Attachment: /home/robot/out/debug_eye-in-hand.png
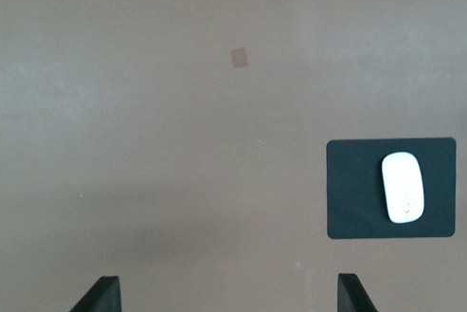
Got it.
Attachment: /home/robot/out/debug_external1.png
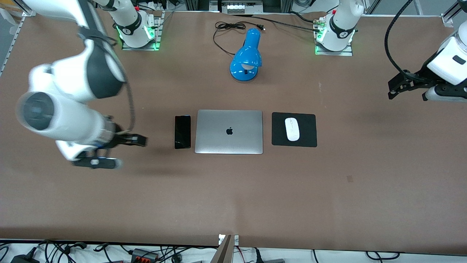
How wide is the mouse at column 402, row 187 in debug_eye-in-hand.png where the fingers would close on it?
2.4 in
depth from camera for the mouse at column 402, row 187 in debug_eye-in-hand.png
22.4 in
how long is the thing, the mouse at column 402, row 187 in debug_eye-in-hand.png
4.4 in
